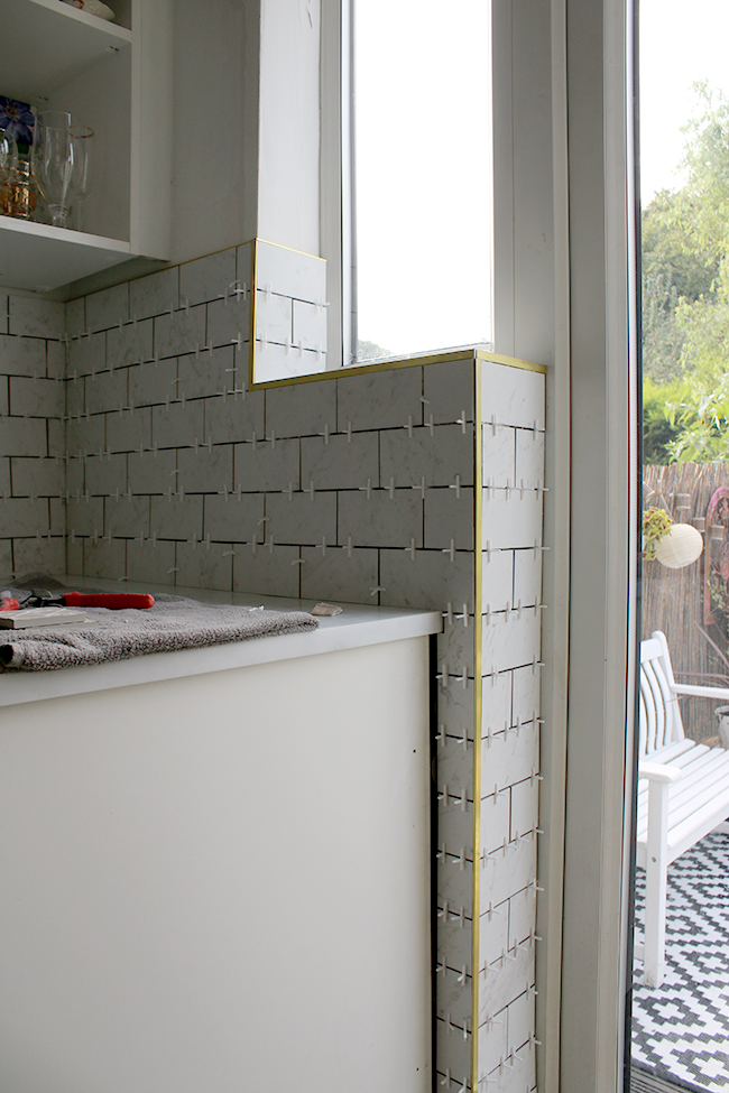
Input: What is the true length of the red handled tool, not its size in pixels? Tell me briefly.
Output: About 0.19 m.
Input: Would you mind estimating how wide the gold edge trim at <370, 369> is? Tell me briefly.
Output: It's about 0.01 m across.
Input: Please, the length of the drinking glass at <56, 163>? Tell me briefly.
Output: I'd guess 0.18 m.
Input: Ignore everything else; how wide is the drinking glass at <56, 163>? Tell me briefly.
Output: It's about 0.07 m across.
